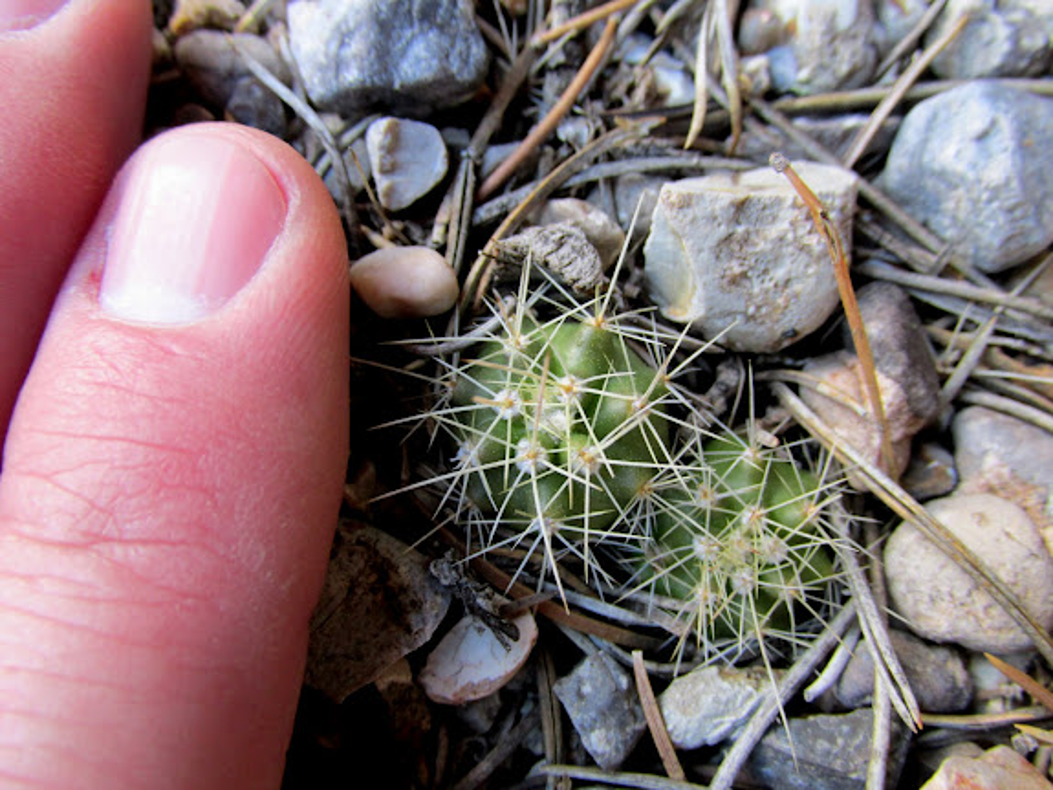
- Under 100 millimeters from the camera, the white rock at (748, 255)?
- Yes
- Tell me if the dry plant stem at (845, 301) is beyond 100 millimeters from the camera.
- No
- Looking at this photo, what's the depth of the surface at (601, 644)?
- About 62 millimeters
